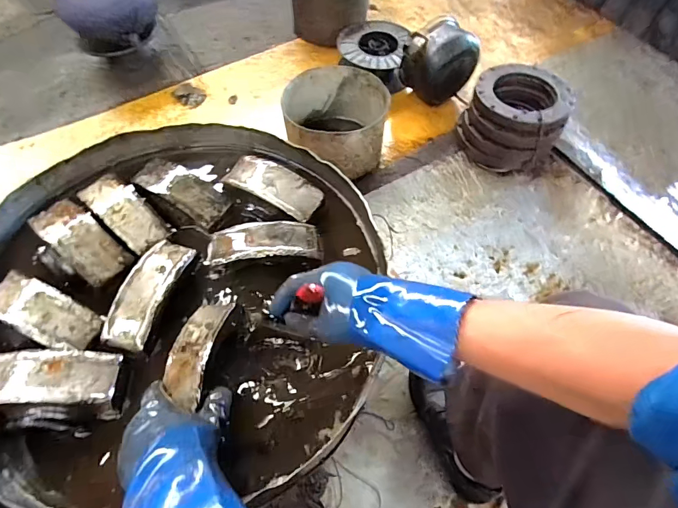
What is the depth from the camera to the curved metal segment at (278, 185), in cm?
65.0
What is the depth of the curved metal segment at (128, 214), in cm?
62.0
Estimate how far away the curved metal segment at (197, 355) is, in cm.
50.7
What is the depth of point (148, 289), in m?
0.543
